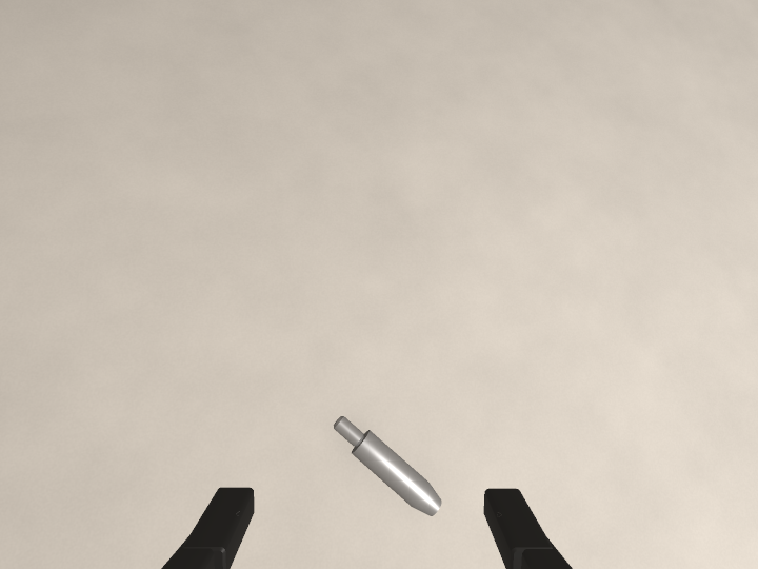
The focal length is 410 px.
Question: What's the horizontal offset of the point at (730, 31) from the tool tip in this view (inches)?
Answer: right 9

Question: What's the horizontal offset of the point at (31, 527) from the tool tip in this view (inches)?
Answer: left 4

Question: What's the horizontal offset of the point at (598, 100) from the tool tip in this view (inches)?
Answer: right 5

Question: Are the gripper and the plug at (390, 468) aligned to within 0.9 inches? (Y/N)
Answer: Y

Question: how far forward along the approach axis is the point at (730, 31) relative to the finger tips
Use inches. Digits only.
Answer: 7

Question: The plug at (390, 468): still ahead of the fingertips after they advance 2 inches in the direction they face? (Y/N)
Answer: N

